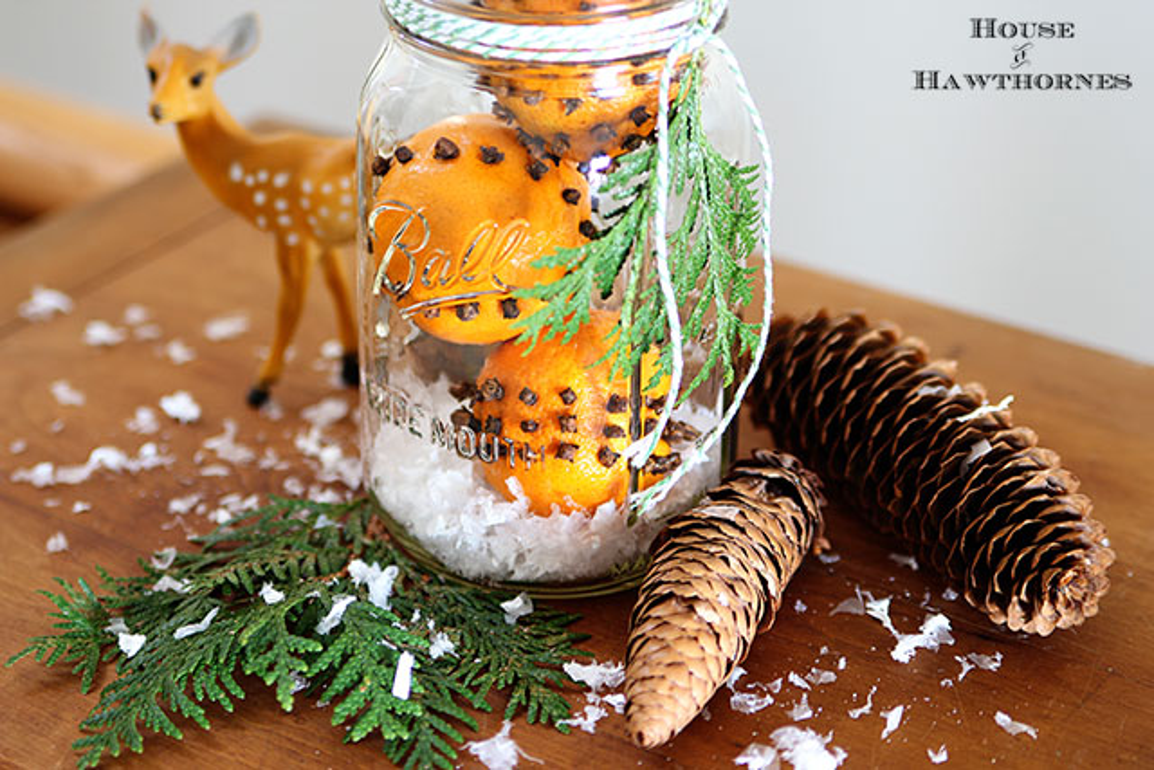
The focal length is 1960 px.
I need the width of the pine cone at 934,469. Answer in mm. Return JSON.

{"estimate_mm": 43}

Of the two, the deer figurine at 262,181 and the evergreen sprig at 689,253, which one is farther back? Return JSON.

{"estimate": "deer figurine"}

The pine cone at 934,469 is how far from the camera? Answer in mm. Return JSON.

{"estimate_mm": 504}

width of the clove-studded orange at 471,226? Answer in mm. Return JSON.

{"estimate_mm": 52}

How much length does the deer figurine at 262,181 have? Answer in mm. Return JSON.

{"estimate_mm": 123}

